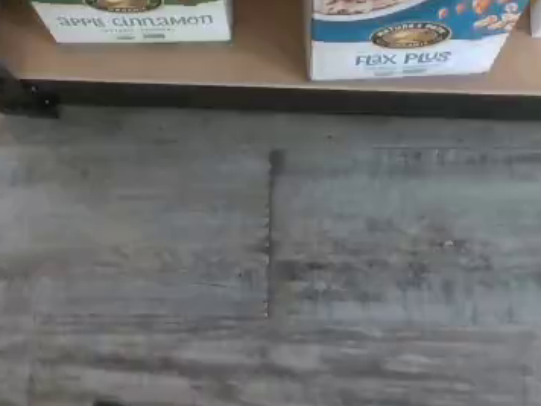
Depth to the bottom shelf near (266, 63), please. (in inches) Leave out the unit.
25.5
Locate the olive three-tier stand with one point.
Not in this picture
